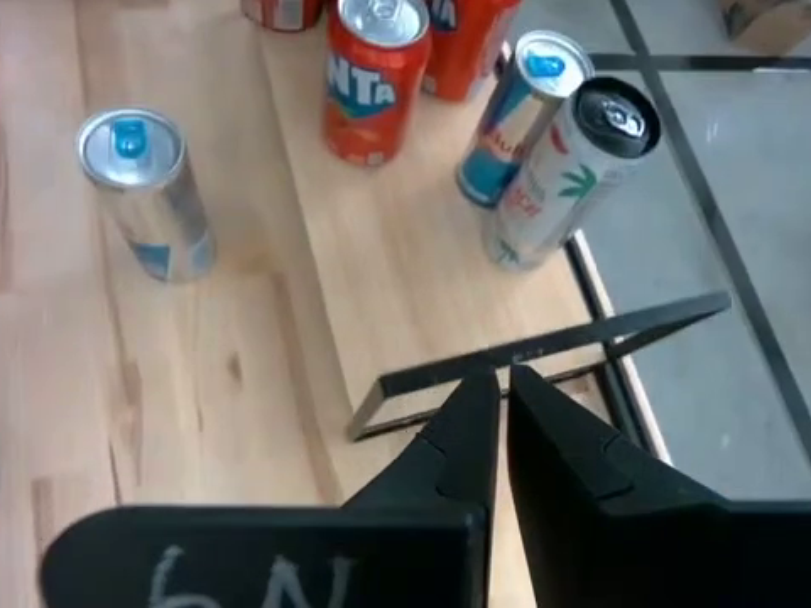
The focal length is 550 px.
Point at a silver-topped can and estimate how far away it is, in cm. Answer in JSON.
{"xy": [132, 146], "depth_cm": 29.1}
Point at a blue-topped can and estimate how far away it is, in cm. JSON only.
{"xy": [549, 68], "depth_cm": 32.9}
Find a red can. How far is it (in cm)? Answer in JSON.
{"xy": [381, 41], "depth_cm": 31.8}
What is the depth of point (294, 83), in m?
0.436
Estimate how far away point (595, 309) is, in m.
0.465
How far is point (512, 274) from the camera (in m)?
0.426
